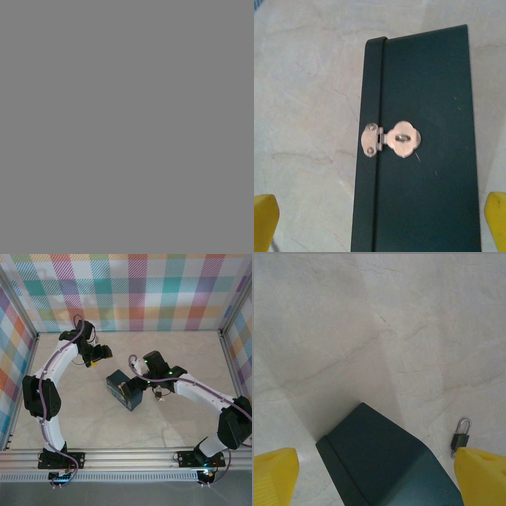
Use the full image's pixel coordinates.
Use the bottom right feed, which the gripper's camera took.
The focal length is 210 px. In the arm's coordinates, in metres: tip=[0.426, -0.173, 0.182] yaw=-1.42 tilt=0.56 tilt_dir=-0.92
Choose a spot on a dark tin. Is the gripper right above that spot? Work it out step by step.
Dark tin: pixel (383, 464)
Spot straight below the gripper: (306, 387)
Gap right in the image ~ 0.037 m
Gap up in the image ~ -0.048 m
Image right, in the arm's axes = (cos(yaw), sin(yaw)) = (cos(-1.42), sin(-1.42)) = (0.150, -0.989)
Image up, in the arm's axes = (-sin(yaw), cos(yaw)) = (0.989, 0.150)
Move = gap right * image right + gap up * image up = 0.037 * (0.150, -0.989) + (-0.048) * (0.989, 0.150) = (-0.042, -0.044) m
New position = tip + move = (0.426, -0.173) + (-0.042, -0.044) = (0.384, -0.217) m
Length of the move = sqrt((-0.042)**2 + (-0.044)**2) = 0.061 m
Lined up (within 0.02 m)? 0.061 >= 0.02, so no
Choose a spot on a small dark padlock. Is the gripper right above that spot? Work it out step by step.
Small dark padlock: pixel (461, 438)
Spot straight below the gripper: (306, 387)
Gap right in the image ~ 0.253 m
Gap up in the image ~ -0.121 m
Image right, in the arm's axes = (cos(yaw), sin(yaw)) = (cos(-1.42), sin(-1.42)) = (0.150, -0.989)
Image up, in the arm's axes = (-sin(yaw), cos(yaw)) = (0.989, 0.150)
Move = gap right * image right + gap up * image up = 0.253 * (0.150, -0.989) + (-0.121) * (0.989, 0.150) = (-0.082, -0.268) m
New position = tip + move = (0.426, -0.173) + (-0.082, -0.268) = (0.344, -0.441) m
Length of the move = sqrt((-0.082)**2 + (-0.268)**2) = 0.280 m
Lined up (within 0.02 m)? 0.280 >= 0.02, so no
